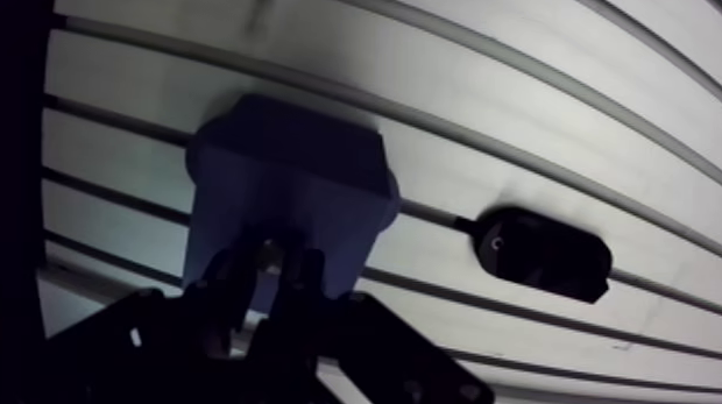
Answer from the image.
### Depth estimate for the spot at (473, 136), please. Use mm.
Somewhere near 242 mm.

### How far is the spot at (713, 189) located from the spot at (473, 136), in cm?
Somewhere around 19.7 cm.

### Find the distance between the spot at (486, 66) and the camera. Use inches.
About 8.6 in from the camera.

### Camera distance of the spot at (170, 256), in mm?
It's about 267 mm away.

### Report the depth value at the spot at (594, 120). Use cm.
It's roughly 23.0 cm from the lens.

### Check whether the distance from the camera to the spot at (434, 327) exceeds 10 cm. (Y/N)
Y

